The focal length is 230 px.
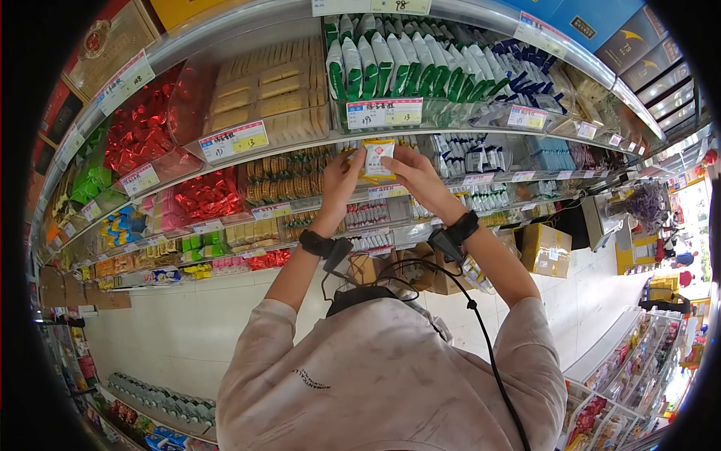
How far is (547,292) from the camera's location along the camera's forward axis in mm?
1649

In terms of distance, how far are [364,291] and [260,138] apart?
459 millimetres

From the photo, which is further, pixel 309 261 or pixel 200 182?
pixel 200 182

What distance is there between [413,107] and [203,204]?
62.1cm

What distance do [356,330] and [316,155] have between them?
0.468 meters

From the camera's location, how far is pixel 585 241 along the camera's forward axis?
44.72 inches

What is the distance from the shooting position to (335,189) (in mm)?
408

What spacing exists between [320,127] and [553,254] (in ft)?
4.852

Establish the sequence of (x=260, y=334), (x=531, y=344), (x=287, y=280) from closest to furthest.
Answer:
1. (x=531, y=344)
2. (x=260, y=334)
3. (x=287, y=280)

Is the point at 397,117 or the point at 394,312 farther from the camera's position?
the point at 394,312

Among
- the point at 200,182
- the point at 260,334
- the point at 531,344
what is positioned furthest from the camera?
the point at 200,182

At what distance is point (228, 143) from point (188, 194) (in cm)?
40.2

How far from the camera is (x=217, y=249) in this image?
746mm

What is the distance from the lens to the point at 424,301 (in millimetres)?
1515

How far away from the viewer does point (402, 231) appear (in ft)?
3.783

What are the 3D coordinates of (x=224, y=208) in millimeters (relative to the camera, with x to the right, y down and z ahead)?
(-424, -63, 540)

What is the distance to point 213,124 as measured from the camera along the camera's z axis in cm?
28.1

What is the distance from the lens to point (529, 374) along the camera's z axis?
0.672ft

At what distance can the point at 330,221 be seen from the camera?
1.321ft

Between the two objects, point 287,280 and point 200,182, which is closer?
point 287,280

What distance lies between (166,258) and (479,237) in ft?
3.888

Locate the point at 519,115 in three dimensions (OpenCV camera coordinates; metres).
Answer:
(0.255, -0.206, 0.317)

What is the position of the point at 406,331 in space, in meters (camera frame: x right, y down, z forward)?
(0.065, 0.221, 0.474)
